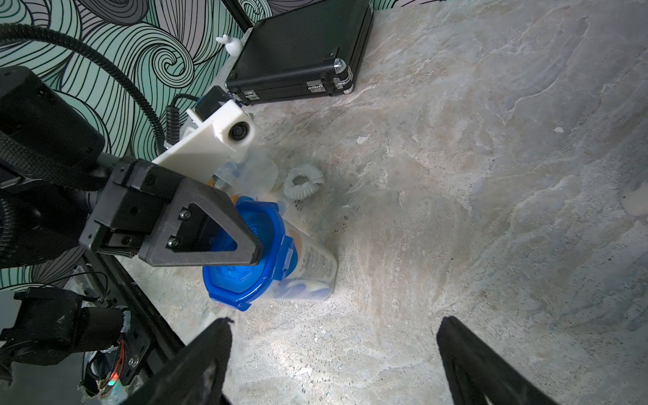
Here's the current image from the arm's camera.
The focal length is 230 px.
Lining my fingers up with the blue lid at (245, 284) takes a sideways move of 0.068 m to the left.
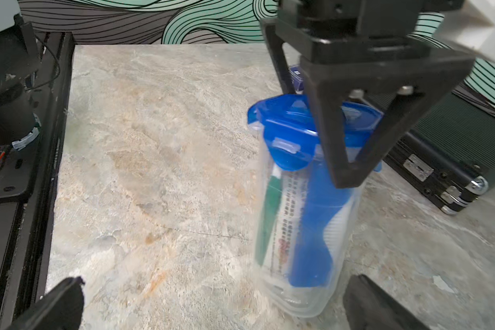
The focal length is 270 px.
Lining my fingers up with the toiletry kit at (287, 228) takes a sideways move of 0.051 m to the right.
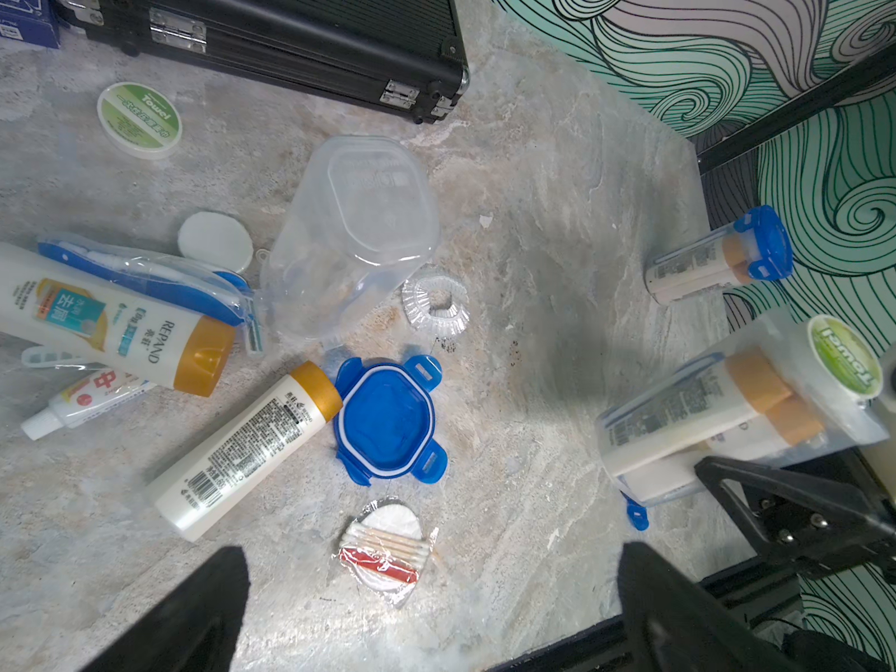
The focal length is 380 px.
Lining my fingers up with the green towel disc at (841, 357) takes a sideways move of 0.219 m to the right.
